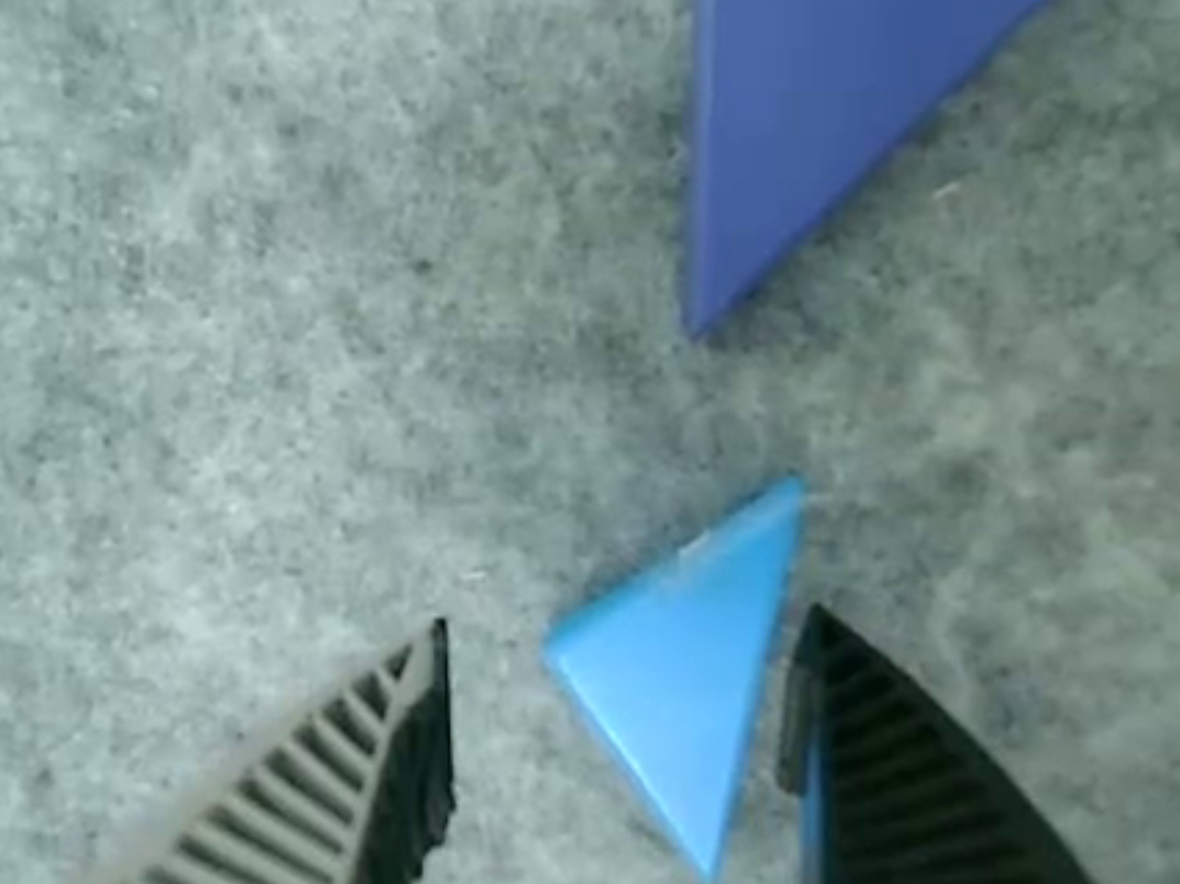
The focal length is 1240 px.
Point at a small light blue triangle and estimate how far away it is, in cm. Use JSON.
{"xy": [683, 653], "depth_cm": 13.9}
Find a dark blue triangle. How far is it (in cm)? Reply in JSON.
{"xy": [860, 17], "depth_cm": 12.4}
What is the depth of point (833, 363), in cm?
14.1
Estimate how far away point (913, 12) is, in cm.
12.4
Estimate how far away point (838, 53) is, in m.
0.125
